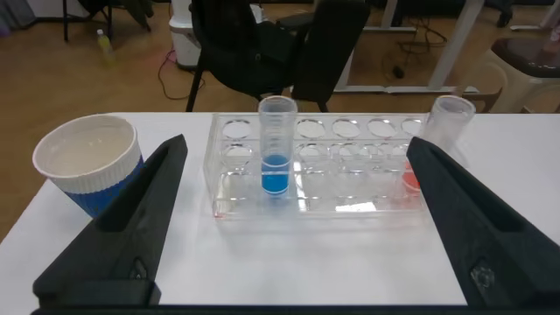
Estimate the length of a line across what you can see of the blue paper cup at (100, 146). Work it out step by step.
True size ≈ 7.4 cm
Edges: (59, 188), (126, 121)
Size in pixels = sqrt((126 - 59)^2 + (188 - 121)^2) = 95 px
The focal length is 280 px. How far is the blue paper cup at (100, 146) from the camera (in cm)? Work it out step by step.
Distance = focal length * true size / size in pixels = 280 * 7.4 / 95 = 21.8 cm
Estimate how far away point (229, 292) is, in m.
0.237
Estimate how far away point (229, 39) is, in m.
0.922
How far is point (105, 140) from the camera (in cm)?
25.1
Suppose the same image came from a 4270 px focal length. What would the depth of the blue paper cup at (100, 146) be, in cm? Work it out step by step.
Distance = focal length * true size / size in pixels = 4270 * 7.4 / 95 = 332.6 cm
